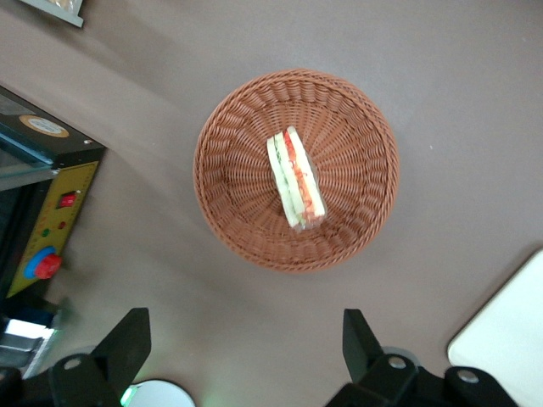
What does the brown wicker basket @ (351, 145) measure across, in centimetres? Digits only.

29.0

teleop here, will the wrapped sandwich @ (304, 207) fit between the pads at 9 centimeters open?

yes

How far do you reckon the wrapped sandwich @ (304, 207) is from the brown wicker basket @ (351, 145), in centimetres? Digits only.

14.6

